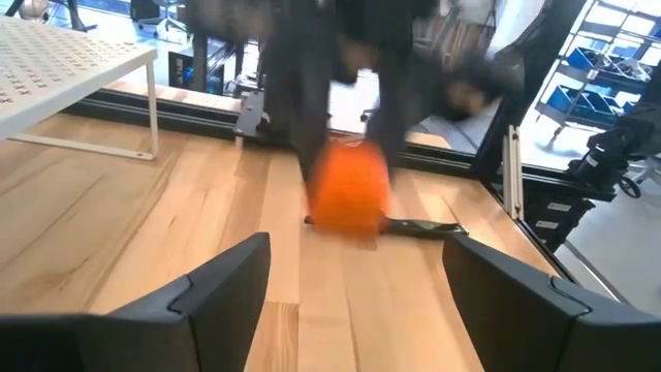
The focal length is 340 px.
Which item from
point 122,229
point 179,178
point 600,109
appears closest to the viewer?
point 122,229

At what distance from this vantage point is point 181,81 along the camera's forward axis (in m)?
2.17

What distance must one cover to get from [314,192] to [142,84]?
575 mm

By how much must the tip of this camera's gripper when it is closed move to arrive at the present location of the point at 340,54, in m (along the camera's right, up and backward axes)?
(-0.006, 0.088, -0.061)

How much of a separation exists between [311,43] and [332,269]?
0.23 m

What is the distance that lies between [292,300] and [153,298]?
0.785 feet

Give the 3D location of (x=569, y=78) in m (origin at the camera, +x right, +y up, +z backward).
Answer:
(2.743, 1.287, -3.831)

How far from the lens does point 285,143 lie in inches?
20.30

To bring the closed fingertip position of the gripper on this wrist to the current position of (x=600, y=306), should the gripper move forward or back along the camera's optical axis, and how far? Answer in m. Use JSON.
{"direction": "back", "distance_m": 0.048}

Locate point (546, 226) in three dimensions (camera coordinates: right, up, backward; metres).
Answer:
(0.411, -0.072, -0.637)

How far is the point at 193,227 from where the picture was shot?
338 mm

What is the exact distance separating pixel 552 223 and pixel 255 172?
0.56 m

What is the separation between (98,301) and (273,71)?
0.726ft

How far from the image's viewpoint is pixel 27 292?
0.800 feet

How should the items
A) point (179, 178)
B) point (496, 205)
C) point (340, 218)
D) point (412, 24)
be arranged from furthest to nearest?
point (496, 205) → point (179, 178) → point (412, 24) → point (340, 218)

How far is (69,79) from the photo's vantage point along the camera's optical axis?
0.25 m

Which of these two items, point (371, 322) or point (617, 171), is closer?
point (371, 322)

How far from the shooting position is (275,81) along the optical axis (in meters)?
0.17

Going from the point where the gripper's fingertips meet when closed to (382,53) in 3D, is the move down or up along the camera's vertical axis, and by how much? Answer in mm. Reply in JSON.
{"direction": "up", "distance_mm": 88}

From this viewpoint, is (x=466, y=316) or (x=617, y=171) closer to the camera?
(x=466, y=316)

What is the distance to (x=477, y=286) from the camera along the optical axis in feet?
0.28

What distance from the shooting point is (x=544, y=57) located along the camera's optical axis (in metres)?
0.48

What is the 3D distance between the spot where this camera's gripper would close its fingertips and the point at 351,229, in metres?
0.04

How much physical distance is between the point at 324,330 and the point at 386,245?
0.455ft

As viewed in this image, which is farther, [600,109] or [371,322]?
[600,109]

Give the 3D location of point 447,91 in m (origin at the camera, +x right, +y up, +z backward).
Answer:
(0.066, 0.056, -0.191)

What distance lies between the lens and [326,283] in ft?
1.03
